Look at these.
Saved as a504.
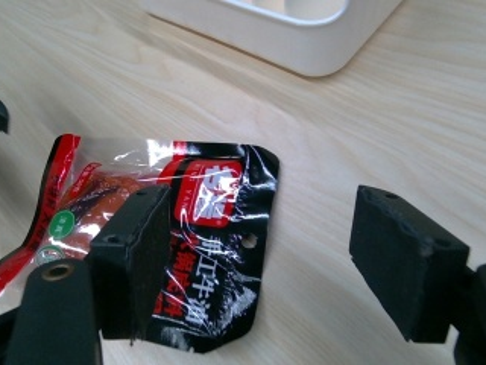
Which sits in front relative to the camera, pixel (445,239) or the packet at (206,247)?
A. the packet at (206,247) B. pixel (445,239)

B

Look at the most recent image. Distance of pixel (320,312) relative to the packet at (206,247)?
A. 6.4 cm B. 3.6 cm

A

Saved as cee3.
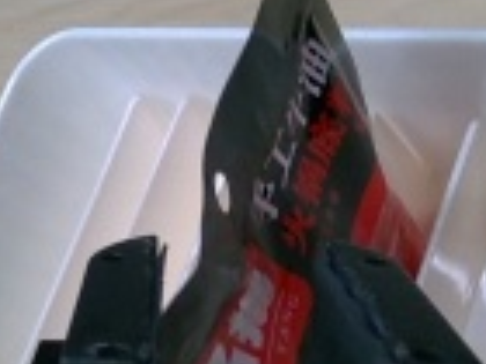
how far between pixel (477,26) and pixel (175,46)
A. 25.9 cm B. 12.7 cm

B

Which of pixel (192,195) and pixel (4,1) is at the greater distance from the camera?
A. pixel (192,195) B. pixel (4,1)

B

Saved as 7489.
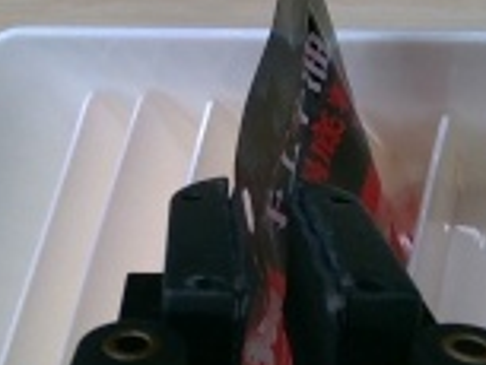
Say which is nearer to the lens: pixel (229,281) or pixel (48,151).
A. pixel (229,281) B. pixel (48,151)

A

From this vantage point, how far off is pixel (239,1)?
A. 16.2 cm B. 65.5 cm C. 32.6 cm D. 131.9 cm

C

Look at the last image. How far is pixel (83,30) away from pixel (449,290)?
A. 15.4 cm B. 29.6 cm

A

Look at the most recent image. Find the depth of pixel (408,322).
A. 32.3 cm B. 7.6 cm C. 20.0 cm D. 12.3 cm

B

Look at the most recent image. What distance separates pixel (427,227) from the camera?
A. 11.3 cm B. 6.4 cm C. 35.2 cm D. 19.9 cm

D

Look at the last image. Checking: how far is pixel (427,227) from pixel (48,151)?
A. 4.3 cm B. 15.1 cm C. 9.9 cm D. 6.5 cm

B

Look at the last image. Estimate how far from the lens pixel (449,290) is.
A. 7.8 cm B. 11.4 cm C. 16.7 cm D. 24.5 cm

D

